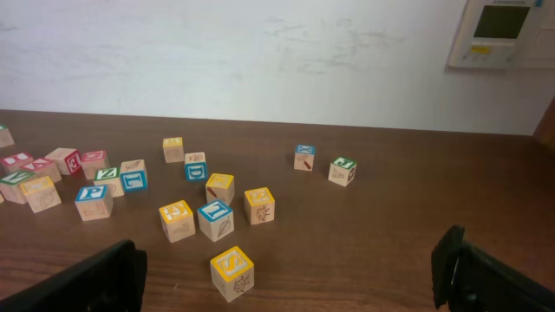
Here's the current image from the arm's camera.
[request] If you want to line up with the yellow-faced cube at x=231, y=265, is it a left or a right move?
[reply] left
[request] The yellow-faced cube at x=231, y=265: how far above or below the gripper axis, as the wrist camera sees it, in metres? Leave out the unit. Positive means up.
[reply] -0.128
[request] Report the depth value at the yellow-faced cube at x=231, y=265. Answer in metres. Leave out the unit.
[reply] 0.257
